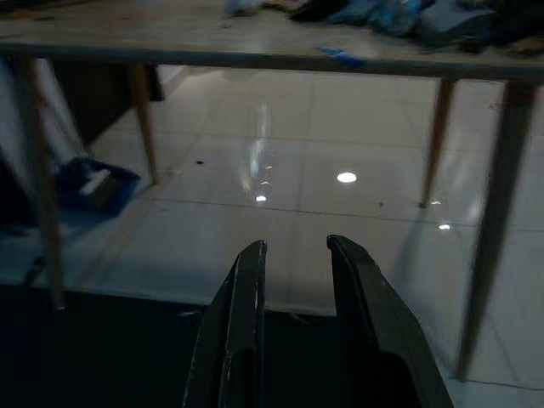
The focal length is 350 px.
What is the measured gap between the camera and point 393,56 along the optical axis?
414 mm

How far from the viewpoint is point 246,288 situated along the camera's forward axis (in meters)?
0.081

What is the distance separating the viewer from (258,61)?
43.4 cm

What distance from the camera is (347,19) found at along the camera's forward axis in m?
0.544

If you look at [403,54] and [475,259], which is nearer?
[403,54]

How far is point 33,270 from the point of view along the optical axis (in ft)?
3.593

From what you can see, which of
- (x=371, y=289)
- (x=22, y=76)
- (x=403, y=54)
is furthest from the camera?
(x=22, y=76)

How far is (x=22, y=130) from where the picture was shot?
2.338ft

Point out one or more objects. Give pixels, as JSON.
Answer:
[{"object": "white tile floor", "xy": [339, 144]}]

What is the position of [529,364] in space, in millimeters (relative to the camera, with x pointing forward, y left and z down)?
(864, -642, 410)

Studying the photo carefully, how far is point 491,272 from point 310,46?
1.803ft

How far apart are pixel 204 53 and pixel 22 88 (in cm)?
45.6

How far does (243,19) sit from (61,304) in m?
0.906

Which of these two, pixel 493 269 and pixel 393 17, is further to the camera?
pixel 493 269

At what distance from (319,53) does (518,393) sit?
905 mm

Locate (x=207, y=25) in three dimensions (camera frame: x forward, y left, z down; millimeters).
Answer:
(544, 100, -274)

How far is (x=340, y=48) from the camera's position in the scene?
17.34 inches

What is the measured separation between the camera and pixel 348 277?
8.7 cm
